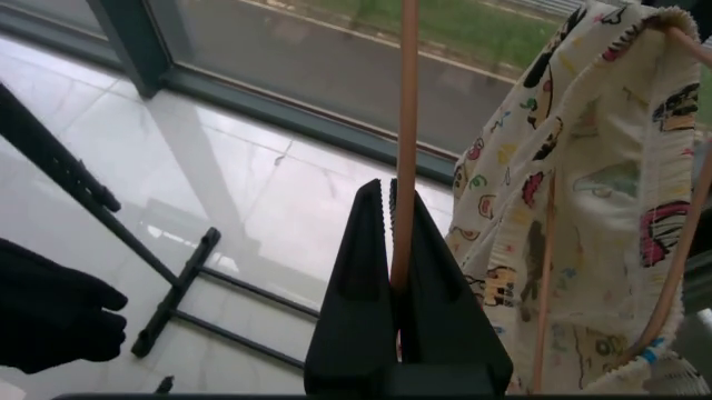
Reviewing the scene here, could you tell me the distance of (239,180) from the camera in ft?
4.556

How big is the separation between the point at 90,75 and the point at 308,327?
1.468 metres

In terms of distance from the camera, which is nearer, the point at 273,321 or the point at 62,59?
the point at 273,321

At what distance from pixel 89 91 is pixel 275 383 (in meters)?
1.437

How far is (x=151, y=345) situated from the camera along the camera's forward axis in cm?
105.0

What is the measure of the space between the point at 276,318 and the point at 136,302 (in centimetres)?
43.7

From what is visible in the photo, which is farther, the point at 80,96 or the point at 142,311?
the point at 80,96

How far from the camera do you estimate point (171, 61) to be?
1.539 m

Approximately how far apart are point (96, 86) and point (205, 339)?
4.031 feet

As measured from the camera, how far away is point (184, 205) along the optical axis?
4.312 feet

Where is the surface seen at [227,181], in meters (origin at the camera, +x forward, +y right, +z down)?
(1.384, -0.483, -0.070)

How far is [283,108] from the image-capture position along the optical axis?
1487 millimetres

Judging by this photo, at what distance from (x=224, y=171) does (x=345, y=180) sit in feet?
1.554

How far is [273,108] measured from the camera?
1487mm

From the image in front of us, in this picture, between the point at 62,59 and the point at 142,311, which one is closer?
the point at 142,311

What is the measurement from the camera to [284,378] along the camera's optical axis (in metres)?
1.055

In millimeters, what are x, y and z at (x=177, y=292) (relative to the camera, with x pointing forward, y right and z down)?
(1130, -555, 293)

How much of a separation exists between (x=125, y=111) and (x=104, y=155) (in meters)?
0.229

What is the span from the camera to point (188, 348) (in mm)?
1066

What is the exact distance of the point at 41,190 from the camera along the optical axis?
4.186ft

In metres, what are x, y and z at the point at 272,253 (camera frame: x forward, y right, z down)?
(1.250, -0.282, 0.187)
